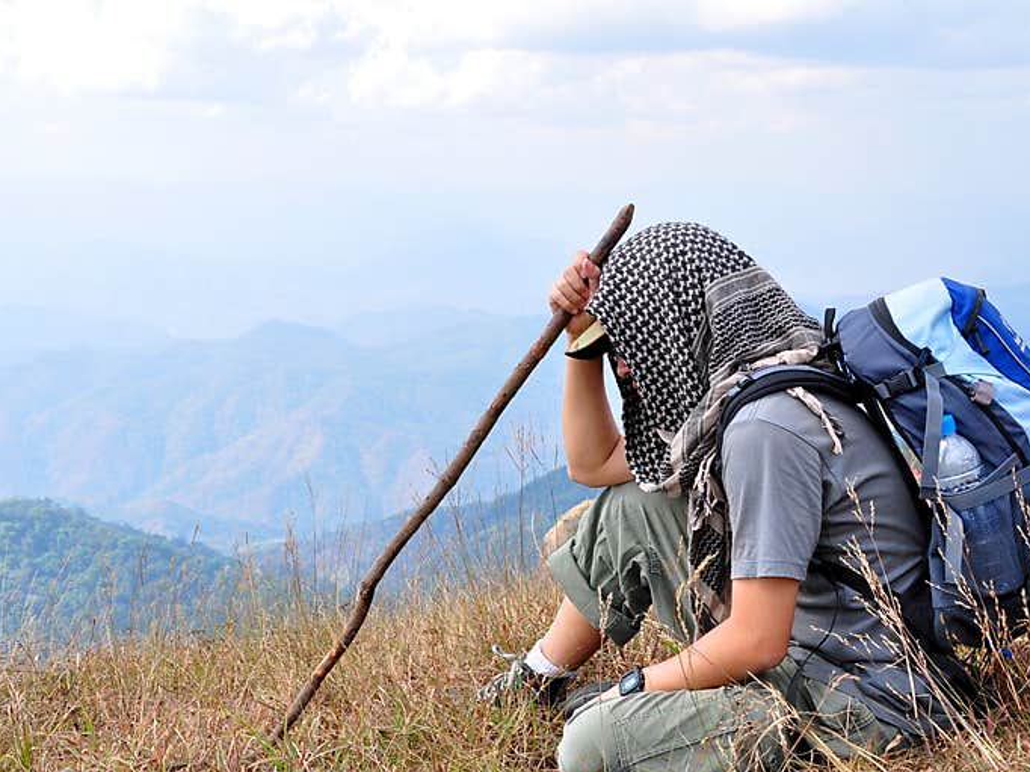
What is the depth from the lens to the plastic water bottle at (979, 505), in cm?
257.4
